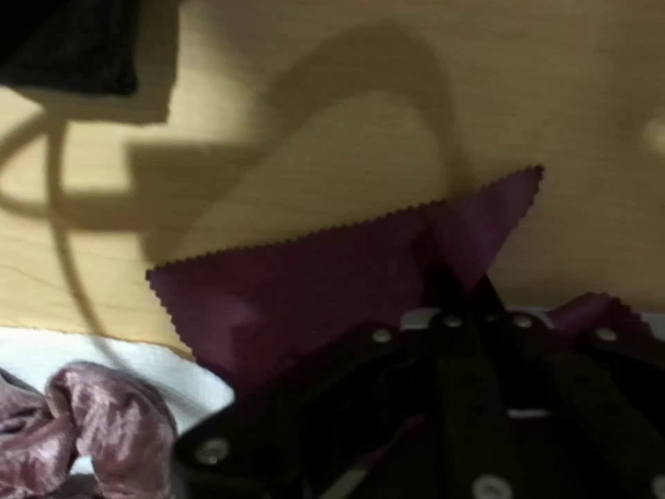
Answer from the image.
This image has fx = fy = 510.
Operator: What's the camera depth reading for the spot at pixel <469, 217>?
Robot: 15.8 cm
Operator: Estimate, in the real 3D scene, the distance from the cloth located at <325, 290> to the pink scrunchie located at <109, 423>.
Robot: 9.6 cm
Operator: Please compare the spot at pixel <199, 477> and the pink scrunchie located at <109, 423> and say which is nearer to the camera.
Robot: the spot at pixel <199, 477>
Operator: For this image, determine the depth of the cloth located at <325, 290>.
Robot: 17.8 cm
